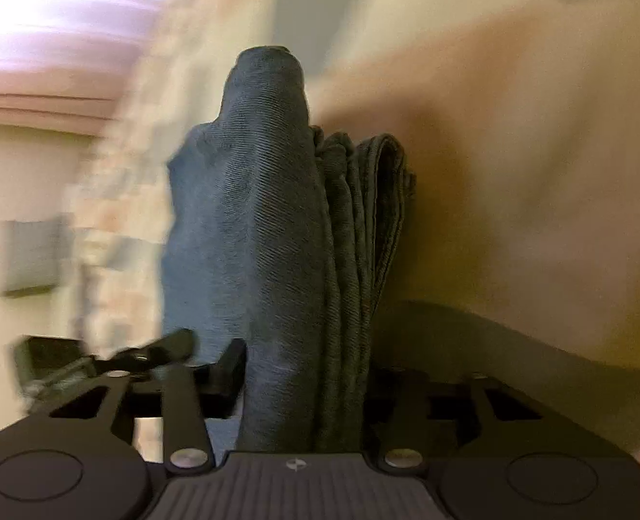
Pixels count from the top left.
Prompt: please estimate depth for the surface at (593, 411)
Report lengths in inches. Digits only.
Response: 3.3

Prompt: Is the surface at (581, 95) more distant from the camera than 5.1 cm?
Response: yep

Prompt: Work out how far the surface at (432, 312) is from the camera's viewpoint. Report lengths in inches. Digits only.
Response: 5.6

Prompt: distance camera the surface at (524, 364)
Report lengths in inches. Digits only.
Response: 4.3

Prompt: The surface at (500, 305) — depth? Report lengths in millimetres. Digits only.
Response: 118

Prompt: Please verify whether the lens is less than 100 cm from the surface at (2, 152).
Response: nope

